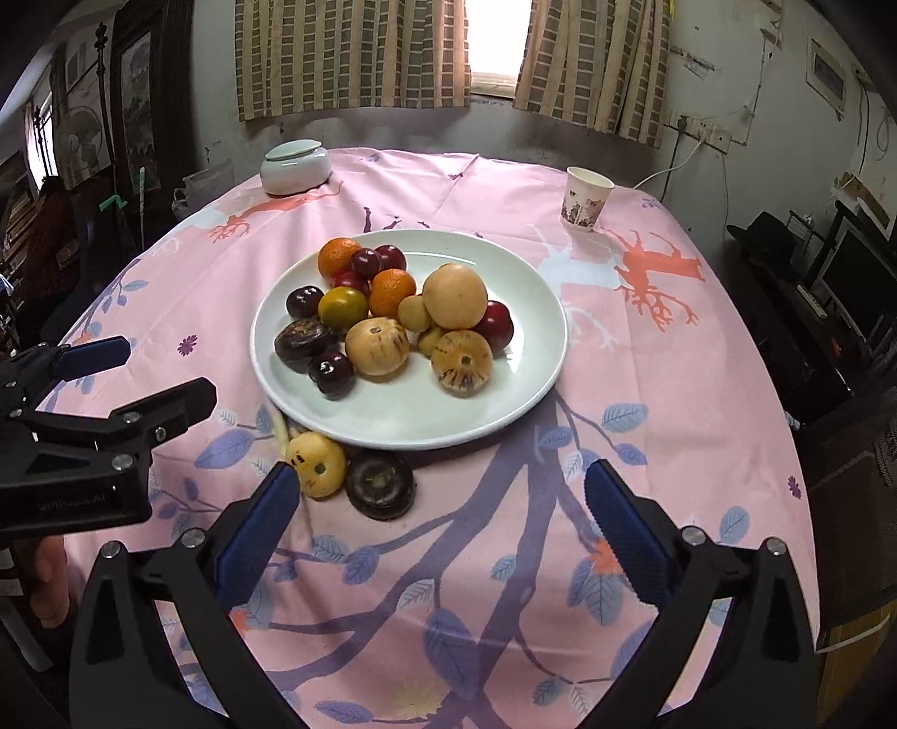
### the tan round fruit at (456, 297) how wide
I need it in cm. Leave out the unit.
4.2

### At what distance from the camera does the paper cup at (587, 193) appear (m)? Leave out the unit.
0.403

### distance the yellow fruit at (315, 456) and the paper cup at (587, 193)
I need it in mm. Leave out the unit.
453

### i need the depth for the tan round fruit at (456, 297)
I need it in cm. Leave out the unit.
22.2

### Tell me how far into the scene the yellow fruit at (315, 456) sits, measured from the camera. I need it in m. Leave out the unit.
0.182

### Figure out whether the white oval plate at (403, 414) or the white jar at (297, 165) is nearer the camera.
white oval plate

